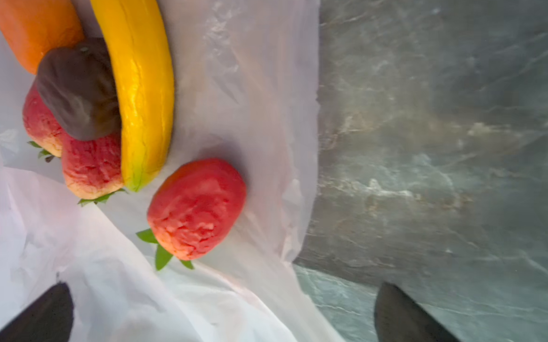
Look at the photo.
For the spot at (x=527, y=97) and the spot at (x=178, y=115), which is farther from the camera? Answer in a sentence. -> Of the spot at (x=527, y=97) and the spot at (x=178, y=115), the one sitting further away is the spot at (x=178, y=115).
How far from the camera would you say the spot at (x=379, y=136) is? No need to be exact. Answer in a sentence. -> The spot at (x=379, y=136) appears at a camera distance of 15 centimeters.
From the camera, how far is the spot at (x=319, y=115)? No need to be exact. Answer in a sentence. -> The distance from the camera to the spot at (x=319, y=115) is 15 centimeters.
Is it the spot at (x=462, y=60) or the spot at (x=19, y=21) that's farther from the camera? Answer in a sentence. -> Depth comparison of the spot at (x=462, y=60) and the spot at (x=19, y=21): the farther is the spot at (x=19, y=21).
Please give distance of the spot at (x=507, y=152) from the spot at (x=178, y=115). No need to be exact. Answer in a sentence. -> Taking depth into account, the spot at (x=507, y=152) and the spot at (x=178, y=115) are 16 centimeters apart.
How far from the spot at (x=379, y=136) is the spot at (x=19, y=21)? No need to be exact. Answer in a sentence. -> Between the spot at (x=19, y=21) and the spot at (x=379, y=136), the distance is 22 centimeters.
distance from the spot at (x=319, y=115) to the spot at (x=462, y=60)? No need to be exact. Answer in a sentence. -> The Euclidean distance from the spot at (x=319, y=115) to the spot at (x=462, y=60) measures 6 centimeters.
